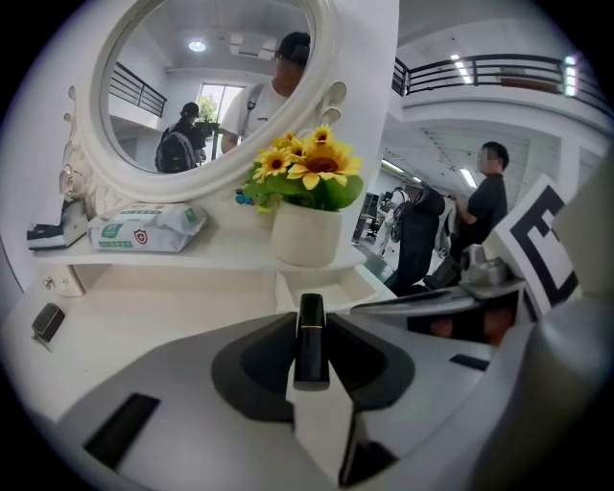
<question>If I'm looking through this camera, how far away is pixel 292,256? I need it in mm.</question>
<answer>About 191 millimetres</answer>
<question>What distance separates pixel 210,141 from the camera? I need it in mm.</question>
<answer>About 202 millimetres</answer>
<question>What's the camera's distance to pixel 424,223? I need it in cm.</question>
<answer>About 78.3 centimetres</answer>
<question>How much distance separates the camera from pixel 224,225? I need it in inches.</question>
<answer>About 10.2 inches</answer>
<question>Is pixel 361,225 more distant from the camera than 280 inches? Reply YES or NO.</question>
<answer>NO</answer>
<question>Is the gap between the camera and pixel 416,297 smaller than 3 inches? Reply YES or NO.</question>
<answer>NO</answer>
